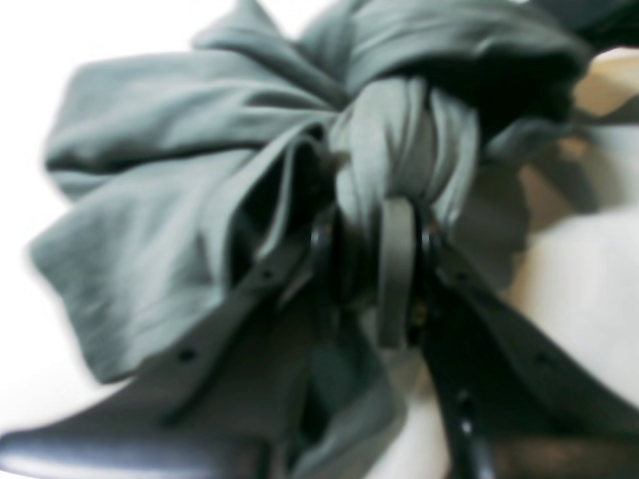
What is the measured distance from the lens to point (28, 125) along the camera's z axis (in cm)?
25.9

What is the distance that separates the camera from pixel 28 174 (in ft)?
0.784

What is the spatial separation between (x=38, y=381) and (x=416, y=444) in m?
0.169

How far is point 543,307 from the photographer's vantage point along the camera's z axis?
13.8 cm

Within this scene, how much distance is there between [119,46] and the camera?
0.275 metres

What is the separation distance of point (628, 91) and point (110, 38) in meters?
0.336

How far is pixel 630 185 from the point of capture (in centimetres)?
15.0

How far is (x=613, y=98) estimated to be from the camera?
170 mm

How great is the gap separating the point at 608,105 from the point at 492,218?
0.092m

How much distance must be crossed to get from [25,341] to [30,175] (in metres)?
0.105

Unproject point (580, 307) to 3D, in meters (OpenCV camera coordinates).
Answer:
(0.106, 0.028, 0.135)

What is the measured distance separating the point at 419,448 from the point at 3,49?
15.60 inches

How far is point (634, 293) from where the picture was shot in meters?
0.132

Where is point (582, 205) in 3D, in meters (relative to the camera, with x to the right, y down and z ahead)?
(0.121, -0.016, 0.152)

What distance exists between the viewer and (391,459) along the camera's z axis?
5.05 inches

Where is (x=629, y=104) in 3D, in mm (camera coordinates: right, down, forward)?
(159, -70, 167)

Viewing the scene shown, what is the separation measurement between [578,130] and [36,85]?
0.347m

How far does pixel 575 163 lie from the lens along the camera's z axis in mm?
161

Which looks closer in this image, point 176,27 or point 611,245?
point 611,245

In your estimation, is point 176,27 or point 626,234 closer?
point 626,234
